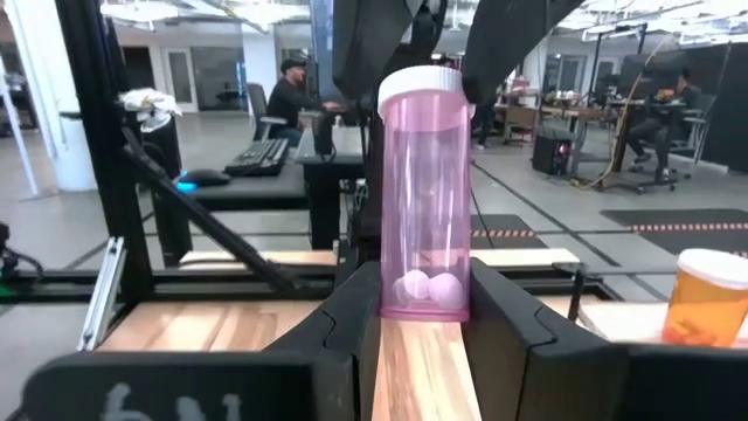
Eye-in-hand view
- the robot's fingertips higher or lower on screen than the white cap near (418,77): Lower
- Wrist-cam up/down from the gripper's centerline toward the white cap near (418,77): Up
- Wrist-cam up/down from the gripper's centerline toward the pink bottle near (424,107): Up
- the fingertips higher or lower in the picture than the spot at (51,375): Higher
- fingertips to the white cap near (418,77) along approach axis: 6 millimetres
